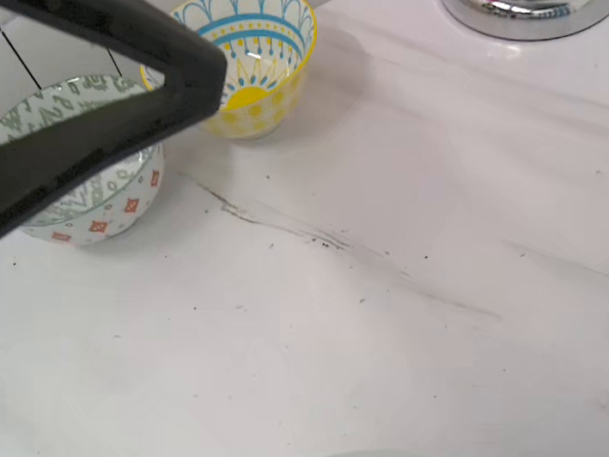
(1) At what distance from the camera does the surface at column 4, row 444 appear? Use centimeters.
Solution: 33.5 centimeters
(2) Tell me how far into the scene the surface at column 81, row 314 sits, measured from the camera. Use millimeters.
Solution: 380 millimeters
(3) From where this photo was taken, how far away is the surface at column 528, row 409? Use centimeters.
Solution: 28.4 centimeters
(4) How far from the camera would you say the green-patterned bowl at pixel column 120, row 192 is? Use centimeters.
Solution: 36.3 centimeters
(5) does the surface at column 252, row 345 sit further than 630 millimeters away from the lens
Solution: no
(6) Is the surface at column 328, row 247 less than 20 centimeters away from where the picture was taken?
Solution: no
